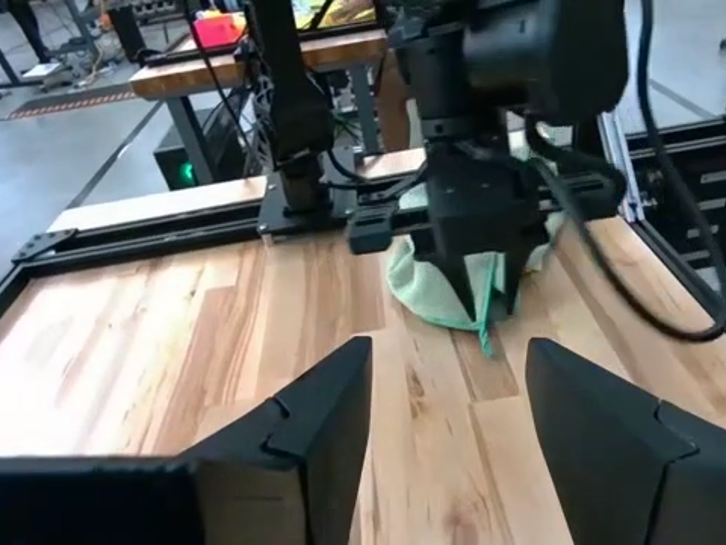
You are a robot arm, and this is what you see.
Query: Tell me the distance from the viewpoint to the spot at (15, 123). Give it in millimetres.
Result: 4598
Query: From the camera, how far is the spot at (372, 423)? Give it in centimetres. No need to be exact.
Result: 40
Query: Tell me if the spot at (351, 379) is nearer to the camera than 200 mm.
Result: Yes.
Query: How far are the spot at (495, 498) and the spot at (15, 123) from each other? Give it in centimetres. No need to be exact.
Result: 548
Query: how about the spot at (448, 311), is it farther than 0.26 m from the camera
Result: Yes.
